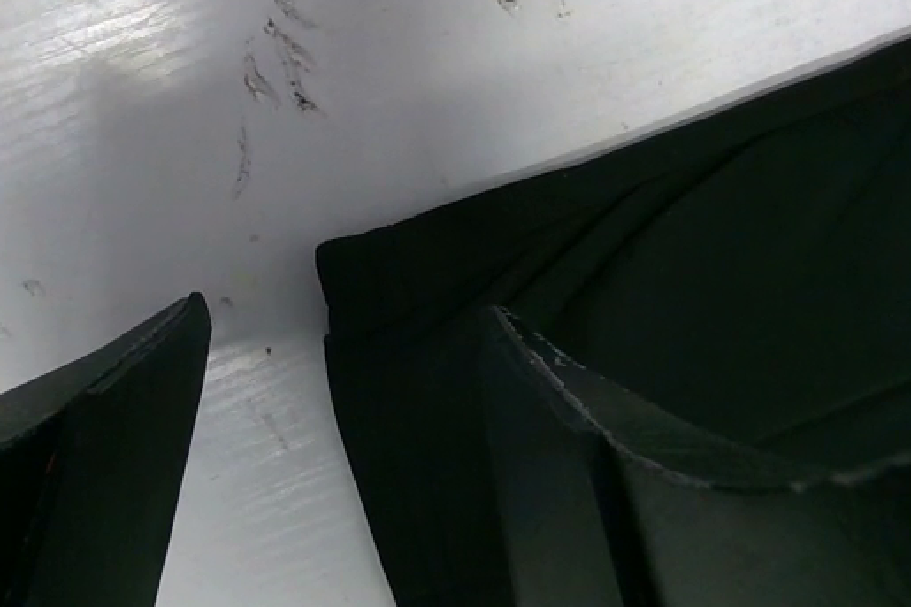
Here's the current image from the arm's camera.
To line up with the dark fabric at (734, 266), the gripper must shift right.
